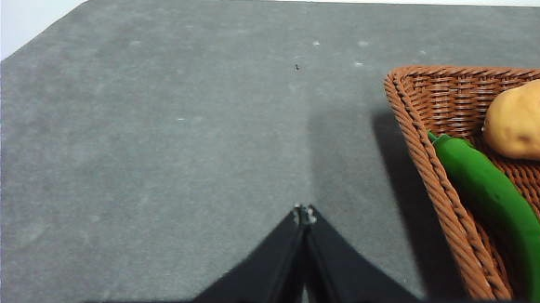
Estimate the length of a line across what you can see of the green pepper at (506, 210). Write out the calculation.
Actual size: about 3.2 cm
Opposite edges: (481, 224), (525, 200)
Size in the image = sqrt((525 - 481)^2 + (224 - 200)^2) = 50 px
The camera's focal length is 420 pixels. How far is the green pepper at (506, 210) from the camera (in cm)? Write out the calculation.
Distance = focal length * actual size / size in the image = 420 * 3.2 / 50 = 26.9 cm
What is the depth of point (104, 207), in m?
0.30
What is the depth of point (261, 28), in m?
0.62
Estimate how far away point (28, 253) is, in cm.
26.2
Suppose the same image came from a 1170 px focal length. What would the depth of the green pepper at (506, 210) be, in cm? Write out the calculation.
Distance = focal length * actual size / size in the image = 1170 * 3.2 / 50 = 74.9 cm
